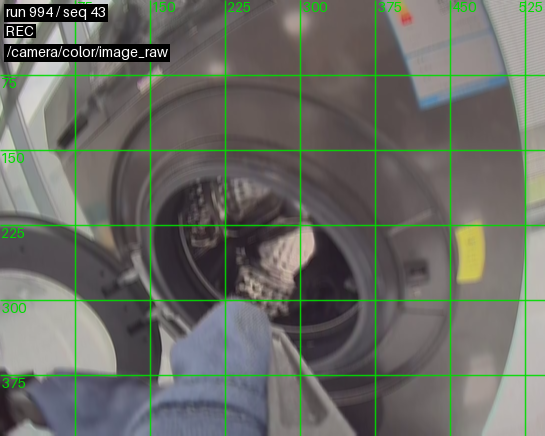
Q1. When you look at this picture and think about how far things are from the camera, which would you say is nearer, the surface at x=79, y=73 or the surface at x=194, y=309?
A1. That would be the surface at x=79, y=73.

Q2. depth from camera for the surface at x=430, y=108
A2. It's roughly 15.3 cm from the lens.

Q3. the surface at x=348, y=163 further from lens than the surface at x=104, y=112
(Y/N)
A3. N

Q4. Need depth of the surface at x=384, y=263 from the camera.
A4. About 22.5 cm.

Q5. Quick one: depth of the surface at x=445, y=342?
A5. About 22.8 cm from the camera.

